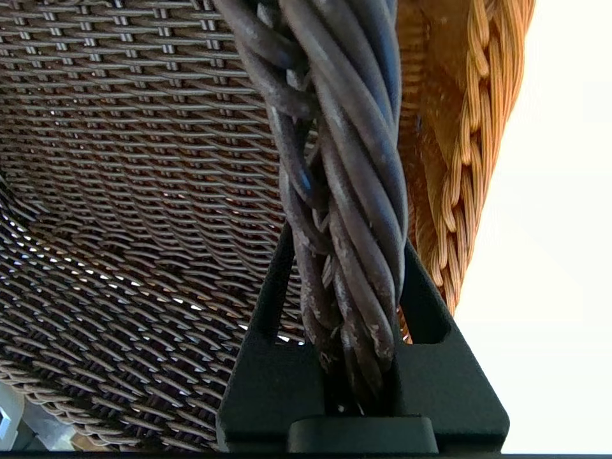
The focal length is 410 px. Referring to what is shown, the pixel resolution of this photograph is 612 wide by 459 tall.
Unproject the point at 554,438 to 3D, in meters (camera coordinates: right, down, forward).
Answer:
(0.209, 0.177, 0.348)

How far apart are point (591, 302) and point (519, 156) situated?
0.379 ft

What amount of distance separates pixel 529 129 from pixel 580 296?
12.3 centimetres

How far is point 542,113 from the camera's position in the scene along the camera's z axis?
232mm

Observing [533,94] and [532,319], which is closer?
[533,94]

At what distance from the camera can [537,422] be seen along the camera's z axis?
348mm

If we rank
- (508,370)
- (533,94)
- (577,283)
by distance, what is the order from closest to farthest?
(533,94)
(577,283)
(508,370)

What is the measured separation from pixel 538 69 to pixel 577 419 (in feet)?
0.91

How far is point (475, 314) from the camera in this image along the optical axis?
31.9cm

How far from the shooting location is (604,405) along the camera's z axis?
1.030 feet

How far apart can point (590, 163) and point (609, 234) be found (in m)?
0.05

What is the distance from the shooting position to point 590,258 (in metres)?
0.26

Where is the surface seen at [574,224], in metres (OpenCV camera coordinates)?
(0.166, -0.003, 0.256)

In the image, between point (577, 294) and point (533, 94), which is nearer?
point (533, 94)

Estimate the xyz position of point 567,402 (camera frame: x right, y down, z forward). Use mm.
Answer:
(207, 137, 326)

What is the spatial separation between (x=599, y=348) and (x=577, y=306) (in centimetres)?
3.9

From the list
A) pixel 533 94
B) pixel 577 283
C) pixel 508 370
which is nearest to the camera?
pixel 533 94

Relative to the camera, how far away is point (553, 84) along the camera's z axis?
223mm

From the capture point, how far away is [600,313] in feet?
0.91

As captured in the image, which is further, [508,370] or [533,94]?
[508,370]

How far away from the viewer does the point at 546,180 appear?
249mm

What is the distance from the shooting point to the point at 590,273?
0.27m

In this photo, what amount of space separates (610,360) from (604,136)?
0.17m
